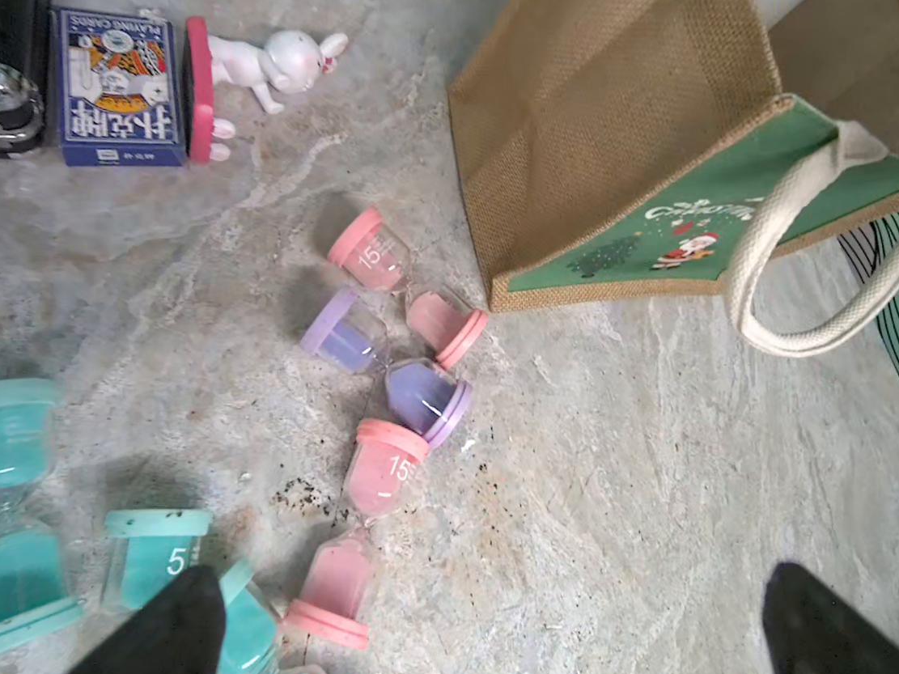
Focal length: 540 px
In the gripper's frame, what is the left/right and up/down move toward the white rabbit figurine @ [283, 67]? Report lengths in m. Move the gripper 0.134 m left and 0.041 m up.
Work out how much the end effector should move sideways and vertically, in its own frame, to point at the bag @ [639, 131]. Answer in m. In the gripper frame, pointing the fingers straight at the bag @ [639, 131] calls for a shift of 0.075 m right and 0.024 m up.
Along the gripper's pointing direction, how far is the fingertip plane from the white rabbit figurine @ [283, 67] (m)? Looks like 0.311 m.
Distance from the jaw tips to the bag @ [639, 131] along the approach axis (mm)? 213 mm more.
